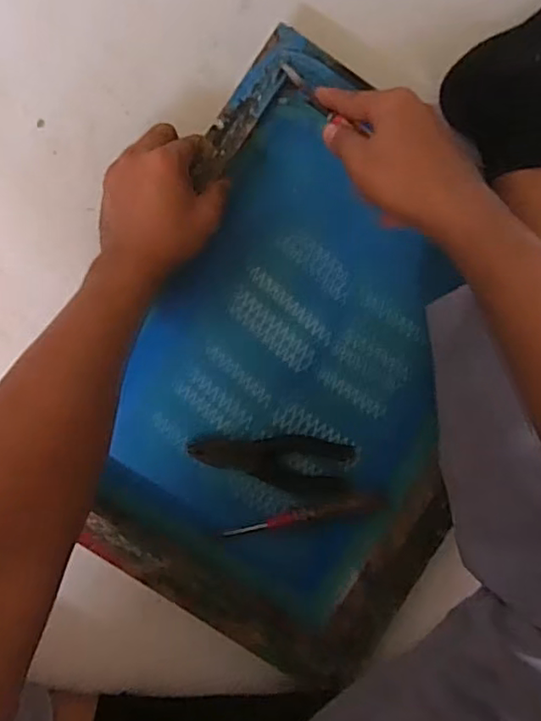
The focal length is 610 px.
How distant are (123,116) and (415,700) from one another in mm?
516

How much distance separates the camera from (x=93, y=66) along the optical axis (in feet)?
1.671

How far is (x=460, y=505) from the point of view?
504mm

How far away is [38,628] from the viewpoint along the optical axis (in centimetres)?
32.3

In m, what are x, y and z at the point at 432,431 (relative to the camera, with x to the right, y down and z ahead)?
(0.144, 0.062, 0.563)

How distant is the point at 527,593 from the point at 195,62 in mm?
494

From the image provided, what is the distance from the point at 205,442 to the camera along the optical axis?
553mm

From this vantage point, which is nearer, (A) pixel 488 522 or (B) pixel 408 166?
(B) pixel 408 166

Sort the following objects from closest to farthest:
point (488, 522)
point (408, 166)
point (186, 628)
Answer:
point (408, 166)
point (488, 522)
point (186, 628)

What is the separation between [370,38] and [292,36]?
8.7 cm

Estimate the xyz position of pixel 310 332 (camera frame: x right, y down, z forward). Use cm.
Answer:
(3.5, -2.8, 56.3)

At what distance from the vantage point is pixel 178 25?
515 mm

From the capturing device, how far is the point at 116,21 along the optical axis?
1.653 feet

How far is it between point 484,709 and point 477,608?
62 mm

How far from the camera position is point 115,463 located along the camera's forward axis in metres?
0.516

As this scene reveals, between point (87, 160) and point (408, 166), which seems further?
point (87, 160)

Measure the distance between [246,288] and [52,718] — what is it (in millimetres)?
393

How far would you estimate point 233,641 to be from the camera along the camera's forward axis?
21.18 inches

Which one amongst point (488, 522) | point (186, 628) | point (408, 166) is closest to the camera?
point (408, 166)

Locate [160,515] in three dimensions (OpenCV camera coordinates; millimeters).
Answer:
(-97, 133, 531)

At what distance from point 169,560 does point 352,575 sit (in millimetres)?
165

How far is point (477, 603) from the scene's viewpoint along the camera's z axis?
0.452 metres

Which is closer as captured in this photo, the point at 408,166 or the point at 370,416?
the point at 408,166
